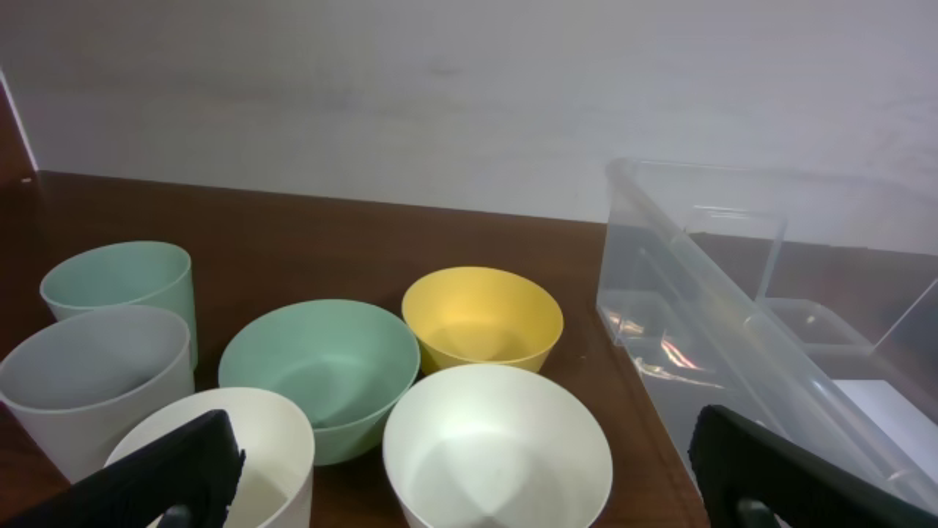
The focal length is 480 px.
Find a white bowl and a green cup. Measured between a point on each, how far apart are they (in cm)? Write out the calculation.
White bowl: pixel (500, 456), depth ≈ 28.9 cm
Green cup: pixel (132, 272), depth ≈ 31.1 cm
Offset across the image ≈ 26.6 cm
Depth offset = 31.1 − 28.9 = 2.2 cm
Distance = √(offset across the image² + depth offset²) = √(26.6² + 2.2²) = 26.7 cm
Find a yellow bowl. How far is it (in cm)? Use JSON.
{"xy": [484, 317], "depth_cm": 40.9}
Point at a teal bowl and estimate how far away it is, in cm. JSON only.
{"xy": [327, 352], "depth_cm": 34.8}
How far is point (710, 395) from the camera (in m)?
0.265
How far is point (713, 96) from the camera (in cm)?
55.1
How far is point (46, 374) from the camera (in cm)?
23.2
